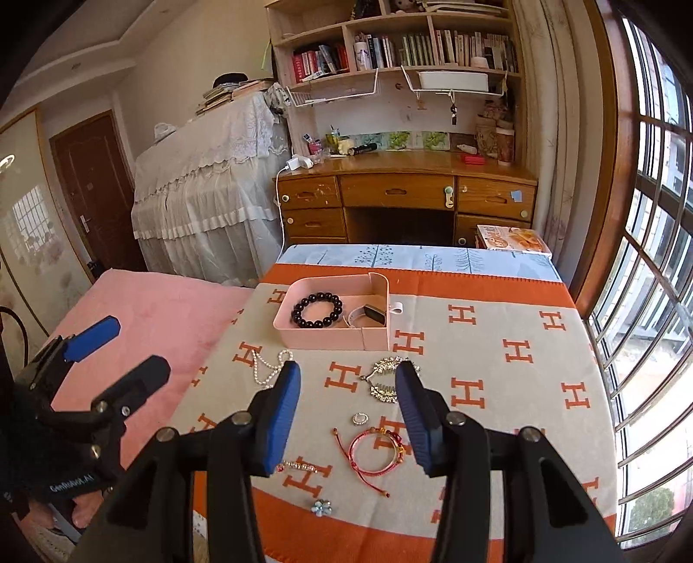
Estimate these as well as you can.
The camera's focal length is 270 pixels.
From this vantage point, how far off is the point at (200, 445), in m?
0.063 m.
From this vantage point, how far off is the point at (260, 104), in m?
1.042 m.
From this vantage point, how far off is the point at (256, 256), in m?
1.373 m.
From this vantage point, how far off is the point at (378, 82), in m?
1.111 m.
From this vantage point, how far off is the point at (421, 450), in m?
0.071 m.
